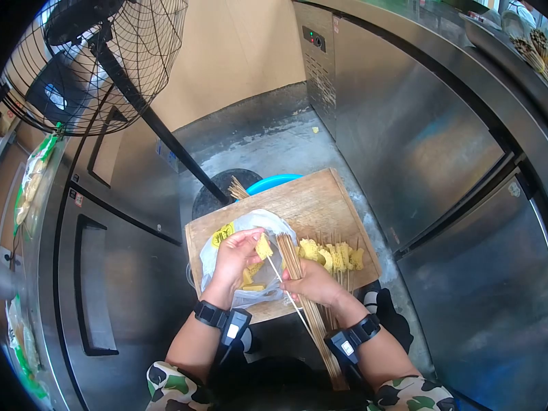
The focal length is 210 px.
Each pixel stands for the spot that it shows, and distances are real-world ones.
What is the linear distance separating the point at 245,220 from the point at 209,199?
1.948 ft

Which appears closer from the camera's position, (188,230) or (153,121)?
(153,121)

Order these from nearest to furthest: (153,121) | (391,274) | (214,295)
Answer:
(214,295)
(153,121)
(391,274)

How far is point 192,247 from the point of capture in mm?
592

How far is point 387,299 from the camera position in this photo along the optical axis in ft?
1.565

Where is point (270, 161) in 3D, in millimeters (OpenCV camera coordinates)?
(-20, -242, 1134)

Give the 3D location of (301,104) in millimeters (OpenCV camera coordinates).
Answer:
(151, -598, 1143)

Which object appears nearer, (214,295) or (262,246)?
(214,295)

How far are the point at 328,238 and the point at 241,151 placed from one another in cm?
85.6

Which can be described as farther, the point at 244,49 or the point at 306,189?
the point at 244,49

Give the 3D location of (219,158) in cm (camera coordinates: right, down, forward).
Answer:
(-32.8, -27.7, 120.9)

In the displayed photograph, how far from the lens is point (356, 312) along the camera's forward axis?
283 millimetres

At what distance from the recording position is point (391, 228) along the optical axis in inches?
24.98

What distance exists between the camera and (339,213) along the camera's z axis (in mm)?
531

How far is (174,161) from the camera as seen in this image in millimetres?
959

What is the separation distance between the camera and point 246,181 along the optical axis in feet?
3.380

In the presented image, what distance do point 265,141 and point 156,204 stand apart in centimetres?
70.5

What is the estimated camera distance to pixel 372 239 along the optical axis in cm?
84.3

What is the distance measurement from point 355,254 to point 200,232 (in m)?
0.434

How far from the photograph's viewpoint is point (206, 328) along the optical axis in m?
0.290

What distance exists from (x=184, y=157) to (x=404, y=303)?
3.375 ft

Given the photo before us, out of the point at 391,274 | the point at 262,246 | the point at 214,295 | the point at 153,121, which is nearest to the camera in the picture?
the point at 214,295

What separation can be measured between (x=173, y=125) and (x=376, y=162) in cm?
101.2
